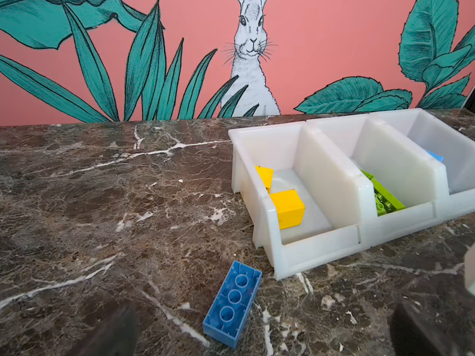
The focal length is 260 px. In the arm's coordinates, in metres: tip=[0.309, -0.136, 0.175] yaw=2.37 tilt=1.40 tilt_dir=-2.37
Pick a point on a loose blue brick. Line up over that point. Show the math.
Loose blue brick: pixel (233, 303)
Going straight down, the gripper lands: below the image
Offset right in the image ≈ -0.007 m
Offset up in the image ≈ 0.077 m
Image right, in the arm's axes = (cos(yaw), sin(yaw)) = (cos(2.37), sin(2.37)) = (-0.717, 0.697)
Image up, in the arm's axes = (-sin(yaw), cos(yaw)) = (-0.697, -0.717)
Move = offset right × image right + offset up × image up = -0.007 × (-0.717, 0.697) + 0.077 × (-0.697, -0.717) = (-0.049, -0.060) m
New position = tip + move = (0.309, -0.136) + (-0.049, -0.060) = (0.260, -0.196) m
Distance to move = √((-0.049)² + (-0.060)²) = 0.077 m
Already lined up (within 0.02 m)? 0.077 ≥ 0.02, so no
